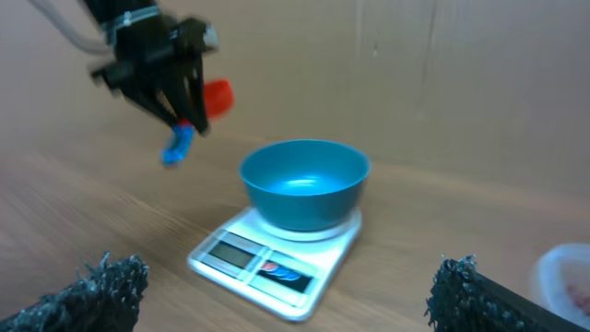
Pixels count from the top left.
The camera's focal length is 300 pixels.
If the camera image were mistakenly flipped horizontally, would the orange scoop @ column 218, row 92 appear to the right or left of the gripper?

right

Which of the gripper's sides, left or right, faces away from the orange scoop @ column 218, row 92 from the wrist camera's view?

right

